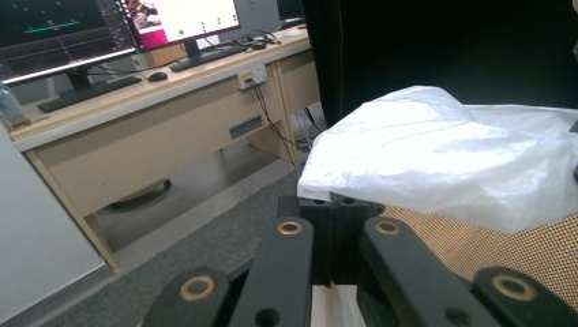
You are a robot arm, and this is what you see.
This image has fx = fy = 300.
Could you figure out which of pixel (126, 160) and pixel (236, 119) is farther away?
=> Pixel (236, 119).
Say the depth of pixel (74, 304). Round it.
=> 1.3 m.
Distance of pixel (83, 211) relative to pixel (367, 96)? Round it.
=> 1.5 m.
